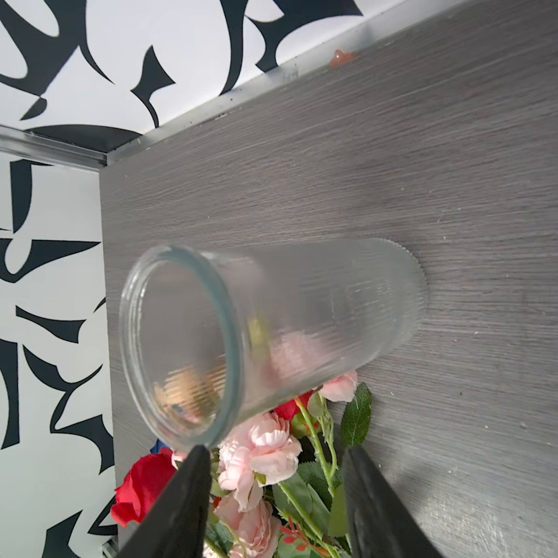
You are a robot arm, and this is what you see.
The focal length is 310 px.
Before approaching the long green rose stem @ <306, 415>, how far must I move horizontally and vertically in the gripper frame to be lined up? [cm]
2.5 cm to the right / 12.6 cm down
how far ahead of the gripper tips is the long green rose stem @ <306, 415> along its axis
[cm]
~12.8 cm
